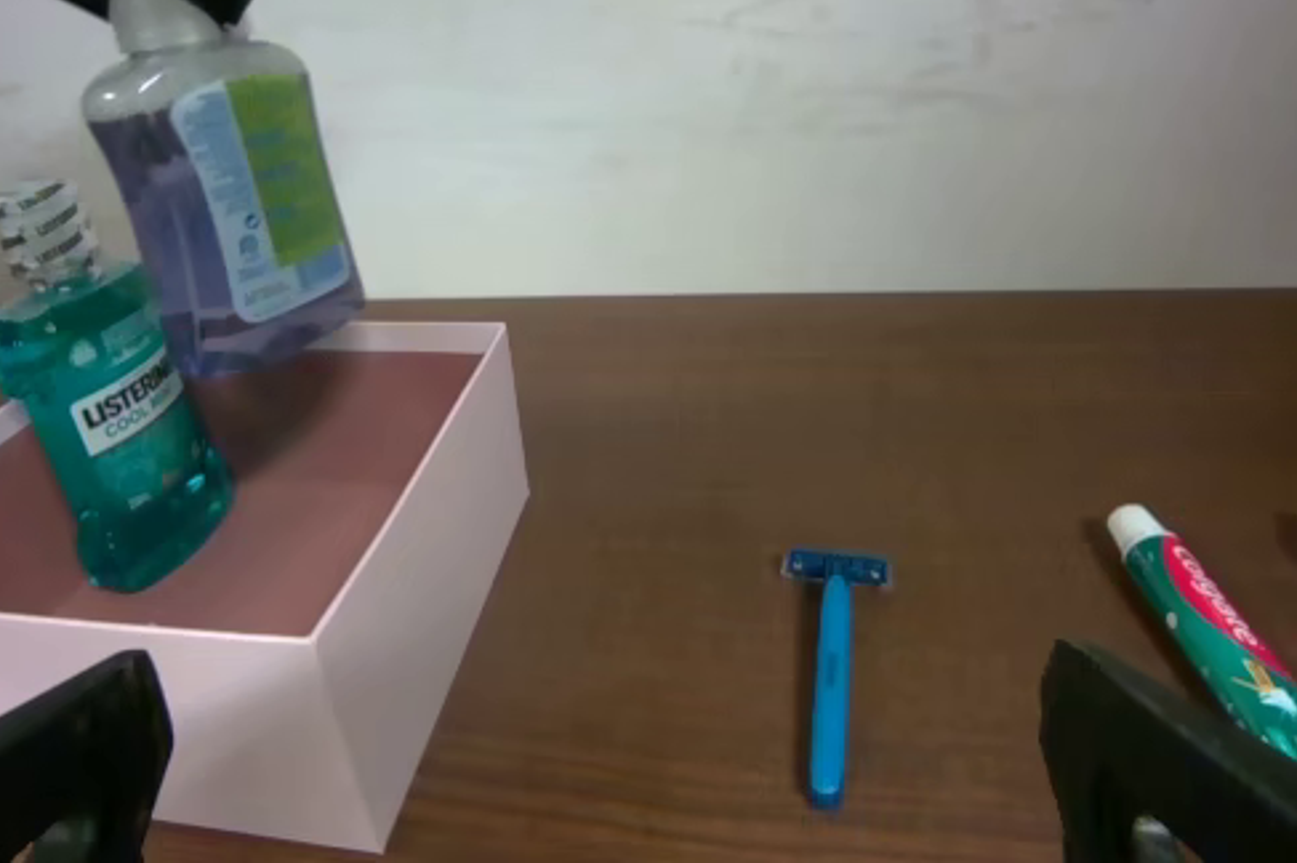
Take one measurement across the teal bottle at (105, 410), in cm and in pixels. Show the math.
Actual size ≈ 17.4 cm
Opposite edges: (10, 191), (173, 567)
Size in the image = √((173 − 10)² + (567 − 191)²) = 410 px
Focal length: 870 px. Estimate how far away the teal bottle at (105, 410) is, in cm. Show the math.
Distance from the camera = focal length × actual size / size in the image = 870 × 17.4 / 410 = 36.9 cm
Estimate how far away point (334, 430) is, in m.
0.429
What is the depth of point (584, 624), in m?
0.346
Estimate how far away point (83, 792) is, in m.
0.083
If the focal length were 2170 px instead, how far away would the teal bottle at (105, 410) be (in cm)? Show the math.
Distance from the camera = focal length × actual size / size in the image = 2170 × 17.4 / 410 = 92.1 cm
